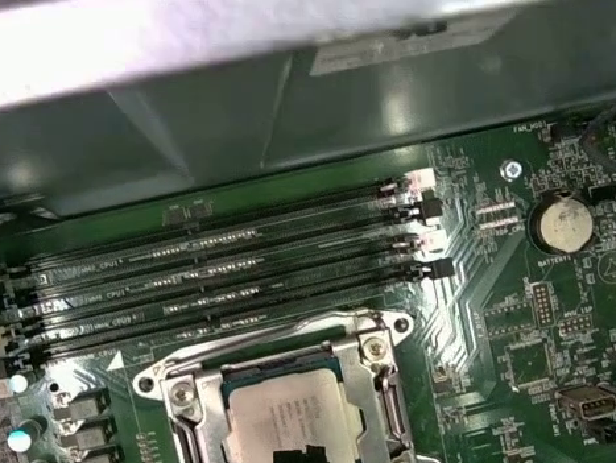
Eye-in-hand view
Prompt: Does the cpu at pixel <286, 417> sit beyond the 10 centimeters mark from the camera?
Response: Yes.

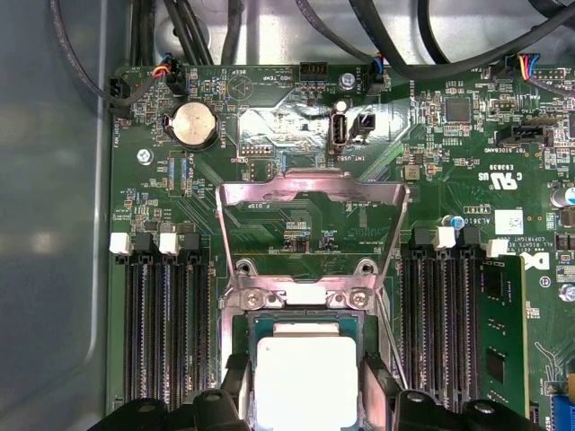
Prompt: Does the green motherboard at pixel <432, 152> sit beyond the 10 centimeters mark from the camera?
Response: Yes.

